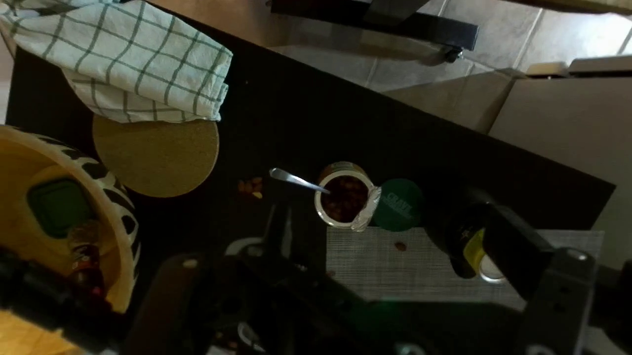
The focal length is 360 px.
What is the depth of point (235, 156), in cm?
54.9
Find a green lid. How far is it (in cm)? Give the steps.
Position in the image: (397, 204)
Edges: (393, 231), (407, 179)
Size in pixels = sqrt((407 - 393)^2 + (231 - 179)^2) = 54 px
True size ≈ 8.6 cm
Distance from the camera = focal length * true size / size in pixels = 360 * 8.6 / 54 = 57.3 cm
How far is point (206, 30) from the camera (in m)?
0.51
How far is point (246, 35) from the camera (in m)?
1.19
